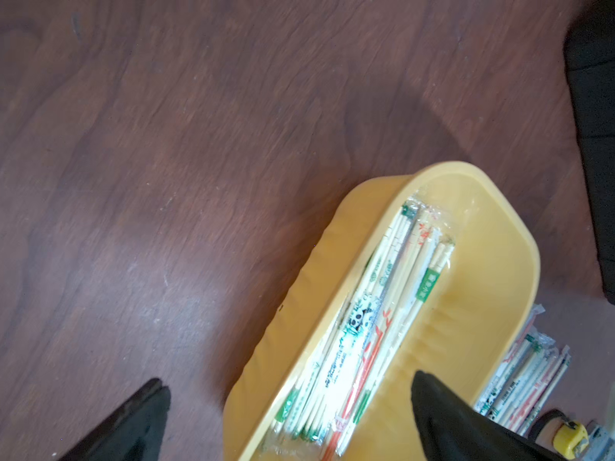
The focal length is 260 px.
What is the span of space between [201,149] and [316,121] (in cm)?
7.3

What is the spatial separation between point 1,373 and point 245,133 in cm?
18.1

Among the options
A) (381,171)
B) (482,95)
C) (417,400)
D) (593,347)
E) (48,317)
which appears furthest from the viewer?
(593,347)

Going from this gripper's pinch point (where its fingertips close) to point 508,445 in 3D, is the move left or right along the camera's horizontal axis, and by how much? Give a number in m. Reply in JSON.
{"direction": "right", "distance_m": 0.054}

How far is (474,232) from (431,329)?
3.54 inches

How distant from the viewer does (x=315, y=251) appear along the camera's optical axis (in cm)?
18.1

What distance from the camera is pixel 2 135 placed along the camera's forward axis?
11.0cm

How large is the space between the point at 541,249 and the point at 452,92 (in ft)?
0.716

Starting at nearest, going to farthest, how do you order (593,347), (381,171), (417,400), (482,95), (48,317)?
(417,400), (48,317), (381,171), (482,95), (593,347)

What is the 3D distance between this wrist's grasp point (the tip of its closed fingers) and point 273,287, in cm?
9.0

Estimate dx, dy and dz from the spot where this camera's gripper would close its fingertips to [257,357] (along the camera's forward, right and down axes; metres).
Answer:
(0.078, -0.029, 0.029)

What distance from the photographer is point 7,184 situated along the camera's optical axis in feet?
0.375

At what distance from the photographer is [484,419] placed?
74mm

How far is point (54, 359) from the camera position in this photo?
0.138 metres

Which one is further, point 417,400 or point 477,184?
point 477,184

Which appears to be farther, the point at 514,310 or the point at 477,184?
the point at 514,310

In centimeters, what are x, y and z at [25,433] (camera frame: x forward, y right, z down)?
(14.0, -16.5, 11.0)

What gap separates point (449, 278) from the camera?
23.7 cm

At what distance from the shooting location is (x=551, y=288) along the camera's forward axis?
334 mm

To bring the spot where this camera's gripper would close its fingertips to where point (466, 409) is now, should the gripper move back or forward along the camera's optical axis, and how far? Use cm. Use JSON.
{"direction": "back", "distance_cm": 2.0}

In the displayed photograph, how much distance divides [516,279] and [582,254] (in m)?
0.233

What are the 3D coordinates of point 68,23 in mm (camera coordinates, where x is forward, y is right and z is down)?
(112, -108, -88)

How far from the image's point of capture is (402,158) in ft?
0.659

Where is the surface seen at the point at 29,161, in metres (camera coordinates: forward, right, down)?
(0.116, -0.132, -0.030)

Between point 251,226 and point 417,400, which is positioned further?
point 251,226

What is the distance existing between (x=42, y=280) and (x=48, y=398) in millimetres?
69

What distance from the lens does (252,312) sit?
18.0 centimetres
